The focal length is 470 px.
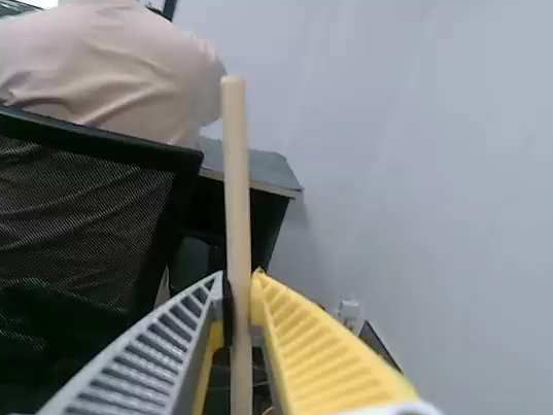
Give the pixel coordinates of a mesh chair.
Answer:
(67, 215)

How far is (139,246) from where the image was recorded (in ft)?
2.186

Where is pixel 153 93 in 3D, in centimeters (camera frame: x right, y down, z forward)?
(-17.8, -16.6, 67.1)

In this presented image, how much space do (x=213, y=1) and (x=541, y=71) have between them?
1.025m

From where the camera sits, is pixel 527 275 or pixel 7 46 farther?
pixel 527 275

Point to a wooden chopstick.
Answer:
(236, 163)

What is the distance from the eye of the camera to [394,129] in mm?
1459

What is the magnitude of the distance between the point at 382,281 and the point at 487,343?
44.6 cm

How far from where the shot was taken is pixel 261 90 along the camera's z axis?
1.586 m

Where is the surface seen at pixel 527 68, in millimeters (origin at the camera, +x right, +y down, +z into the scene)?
(510, -283, 966)

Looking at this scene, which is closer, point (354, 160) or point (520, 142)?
point (520, 142)

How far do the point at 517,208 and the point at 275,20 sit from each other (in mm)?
982

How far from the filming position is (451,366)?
3.355 feet

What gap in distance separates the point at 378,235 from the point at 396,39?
0.613 meters

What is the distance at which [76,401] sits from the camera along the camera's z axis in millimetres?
80

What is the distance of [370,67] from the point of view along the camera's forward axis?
1.505m

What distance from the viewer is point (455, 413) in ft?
3.231

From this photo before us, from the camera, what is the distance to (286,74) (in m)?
1.565

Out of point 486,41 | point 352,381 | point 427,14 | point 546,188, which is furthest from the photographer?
point 427,14
